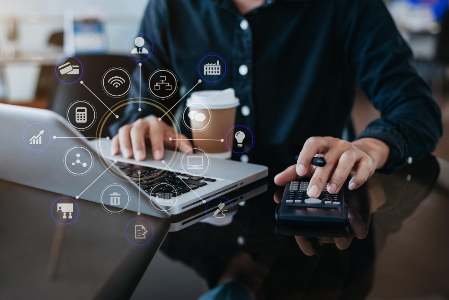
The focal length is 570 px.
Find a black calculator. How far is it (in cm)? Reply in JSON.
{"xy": [311, 206], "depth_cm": 82.2}
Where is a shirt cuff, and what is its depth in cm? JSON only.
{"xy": [393, 145], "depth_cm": 103.1}
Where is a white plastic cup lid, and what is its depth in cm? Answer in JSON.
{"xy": [213, 99], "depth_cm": 101.1}
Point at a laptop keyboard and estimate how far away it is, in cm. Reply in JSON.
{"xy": [163, 179], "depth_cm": 92.7}
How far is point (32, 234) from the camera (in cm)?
78.8
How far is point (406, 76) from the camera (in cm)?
122.2
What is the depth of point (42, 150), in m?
0.824
